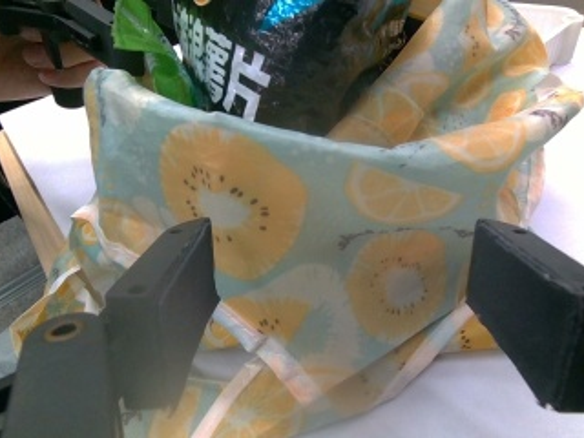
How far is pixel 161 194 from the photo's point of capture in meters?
0.14

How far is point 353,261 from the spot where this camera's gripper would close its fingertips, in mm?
34

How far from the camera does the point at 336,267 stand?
14.4cm

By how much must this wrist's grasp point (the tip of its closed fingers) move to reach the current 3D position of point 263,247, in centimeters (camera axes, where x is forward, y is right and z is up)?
(3.0, -2.3, -0.4)

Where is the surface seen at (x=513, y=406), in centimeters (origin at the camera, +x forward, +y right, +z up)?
(15.6, 9.0, -7.6)

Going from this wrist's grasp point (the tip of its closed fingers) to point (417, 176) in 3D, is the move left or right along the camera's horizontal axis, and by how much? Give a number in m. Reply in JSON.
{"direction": "right", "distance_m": 0.028}

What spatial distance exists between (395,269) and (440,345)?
0.163 ft

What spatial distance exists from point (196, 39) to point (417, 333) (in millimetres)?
143

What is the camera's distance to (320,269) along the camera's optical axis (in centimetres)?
14.4

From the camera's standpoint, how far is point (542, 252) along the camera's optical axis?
0.08 meters

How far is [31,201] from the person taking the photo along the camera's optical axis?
35.7 centimetres

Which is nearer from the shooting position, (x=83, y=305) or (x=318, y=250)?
(x=318, y=250)

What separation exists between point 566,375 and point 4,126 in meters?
0.58

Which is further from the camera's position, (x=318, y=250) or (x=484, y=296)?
(x=318, y=250)

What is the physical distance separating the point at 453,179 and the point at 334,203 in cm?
4.0

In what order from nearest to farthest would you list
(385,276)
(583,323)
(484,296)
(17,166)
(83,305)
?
1. (583,323)
2. (484,296)
3. (385,276)
4. (83,305)
5. (17,166)

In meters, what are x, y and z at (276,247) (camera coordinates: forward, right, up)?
(0.141, -0.005, -0.010)

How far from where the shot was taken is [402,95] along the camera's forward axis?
14.7 cm

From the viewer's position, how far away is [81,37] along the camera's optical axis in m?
0.18

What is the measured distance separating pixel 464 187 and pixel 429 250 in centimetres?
2.5

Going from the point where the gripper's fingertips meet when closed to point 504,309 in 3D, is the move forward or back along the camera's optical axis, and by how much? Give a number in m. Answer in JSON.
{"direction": "back", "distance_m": 0.027}

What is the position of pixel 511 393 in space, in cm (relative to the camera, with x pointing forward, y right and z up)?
(16.0, 9.1, -7.2)

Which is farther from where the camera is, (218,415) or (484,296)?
(218,415)

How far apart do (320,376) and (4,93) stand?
27.9 centimetres

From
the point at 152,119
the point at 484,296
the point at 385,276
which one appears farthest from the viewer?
the point at 385,276

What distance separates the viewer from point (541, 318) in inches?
2.88

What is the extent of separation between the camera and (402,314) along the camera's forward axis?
0.512 ft
